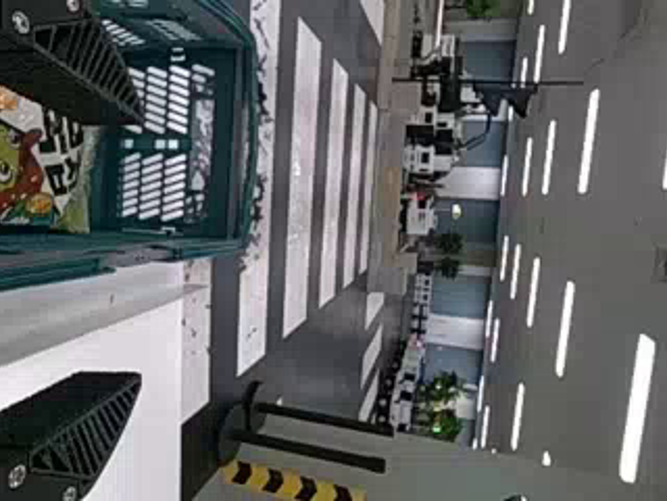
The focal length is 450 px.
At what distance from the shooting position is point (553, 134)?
783.3 cm

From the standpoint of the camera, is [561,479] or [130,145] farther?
[561,479]

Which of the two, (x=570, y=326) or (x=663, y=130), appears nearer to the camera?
(x=663, y=130)

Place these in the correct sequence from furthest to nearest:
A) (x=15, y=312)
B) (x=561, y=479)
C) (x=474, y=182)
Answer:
(x=474, y=182)
(x=561, y=479)
(x=15, y=312)

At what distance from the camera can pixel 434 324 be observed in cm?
1454.3

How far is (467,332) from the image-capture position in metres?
14.280

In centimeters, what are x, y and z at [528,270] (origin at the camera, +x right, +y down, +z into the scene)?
(378.9, 38.7, 902.0)

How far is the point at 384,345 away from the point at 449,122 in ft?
16.050

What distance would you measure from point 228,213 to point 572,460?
5985 millimetres

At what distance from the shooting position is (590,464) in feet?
15.096

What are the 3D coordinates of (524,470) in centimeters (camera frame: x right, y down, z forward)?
(115.9, 134.3, 280.9)

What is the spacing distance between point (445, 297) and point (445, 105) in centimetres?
672.2

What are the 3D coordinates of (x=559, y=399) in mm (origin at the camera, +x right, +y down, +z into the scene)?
(2882, 1909, 5916)

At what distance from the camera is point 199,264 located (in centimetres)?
204.3

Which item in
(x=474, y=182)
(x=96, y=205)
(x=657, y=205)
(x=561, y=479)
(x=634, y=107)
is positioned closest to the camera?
(x=96, y=205)

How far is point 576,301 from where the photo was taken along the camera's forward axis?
18.764 feet

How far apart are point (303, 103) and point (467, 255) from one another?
11.769 m

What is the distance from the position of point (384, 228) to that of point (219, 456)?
204.54 inches

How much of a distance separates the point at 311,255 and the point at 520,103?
12.562ft

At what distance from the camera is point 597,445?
4500mm

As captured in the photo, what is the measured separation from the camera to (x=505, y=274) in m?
11.755

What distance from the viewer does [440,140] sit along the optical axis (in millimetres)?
9365

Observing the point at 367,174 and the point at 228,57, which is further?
the point at 367,174
